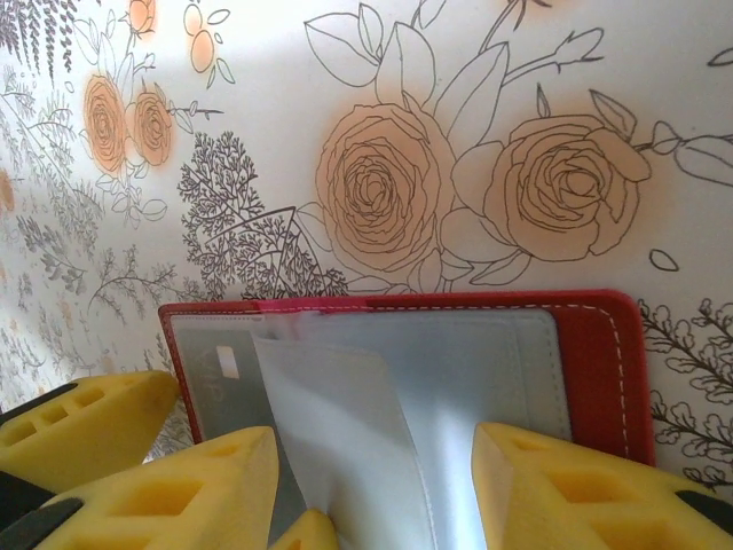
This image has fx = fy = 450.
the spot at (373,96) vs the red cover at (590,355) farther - The spot at (373,96).
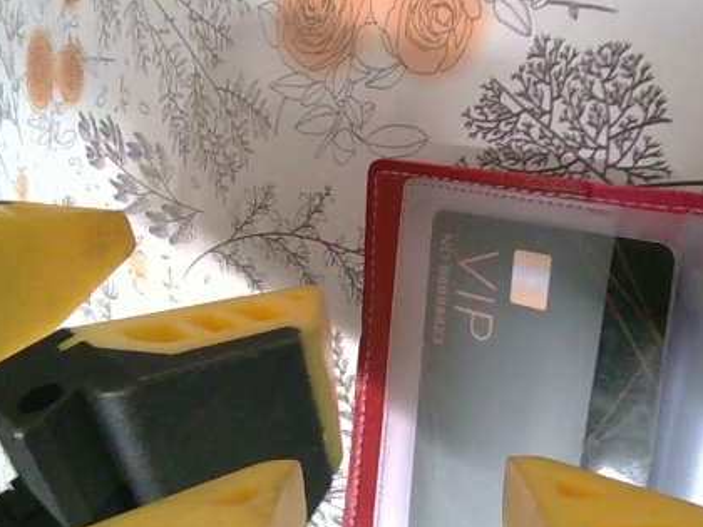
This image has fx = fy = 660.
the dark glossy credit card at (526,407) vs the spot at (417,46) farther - The spot at (417,46).
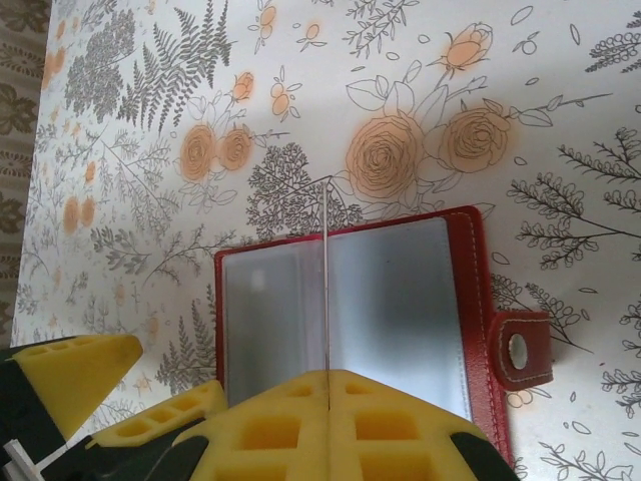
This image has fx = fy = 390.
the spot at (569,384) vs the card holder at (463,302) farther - The card holder at (463,302).
